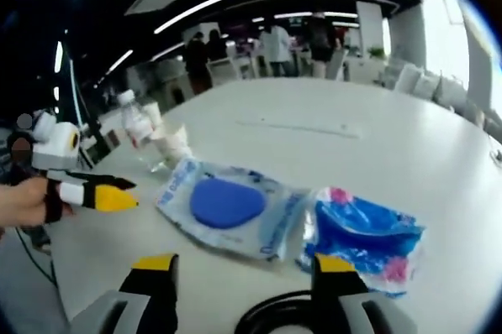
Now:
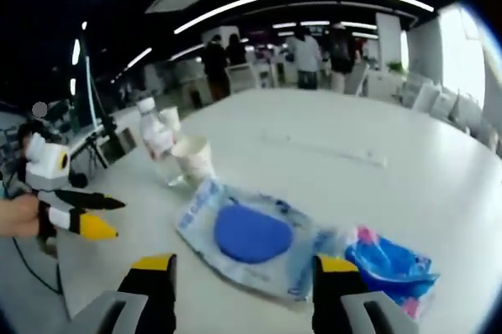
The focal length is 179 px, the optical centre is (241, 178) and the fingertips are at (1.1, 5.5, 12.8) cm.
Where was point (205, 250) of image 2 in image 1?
[182, 221]
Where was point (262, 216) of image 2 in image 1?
[236, 186]
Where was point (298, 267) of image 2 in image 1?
[270, 227]
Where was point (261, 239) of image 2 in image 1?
[235, 206]
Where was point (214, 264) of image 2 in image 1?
[190, 232]
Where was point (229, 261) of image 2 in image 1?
[205, 228]
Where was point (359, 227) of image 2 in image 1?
[332, 189]
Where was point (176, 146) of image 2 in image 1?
[155, 131]
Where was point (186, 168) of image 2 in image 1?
[164, 149]
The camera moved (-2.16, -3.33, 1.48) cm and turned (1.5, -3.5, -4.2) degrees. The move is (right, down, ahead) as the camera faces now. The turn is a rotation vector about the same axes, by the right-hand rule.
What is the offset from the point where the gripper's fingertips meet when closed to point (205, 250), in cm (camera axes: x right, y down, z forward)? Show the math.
Match in image 1: (182, 221)
Lens distortion: too large to triangulate
Depth ≈ 20.2 cm
Right of the camera ≈ -4.4 cm
Down from the camera ≈ 8.8 cm
From the fingertips = (right, down, depth) - fingertips = (-4.4, 8.8, 20.2) - (1.1, 5.5, 12.8) = (-5.5, 3.3, 7.4) cm
If I closed now, would that point be between the fingertips? no
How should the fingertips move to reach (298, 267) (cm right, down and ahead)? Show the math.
Match in image 1: (270, 227)
Lens distortion: too large to triangulate
Depth ≈ 16.5 cm
Right of the camera ≈ 5.9 cm
Down from the camera ≈ 9.4 cm
From the fingertips = (right, down, depth) - fingertips = (5.9, 9.4, 16.5) - (1.1, 5.5, 12.8) = (4.8, 3.9, 3.7) cm
If I closed now, would that point be between the fingertips? no
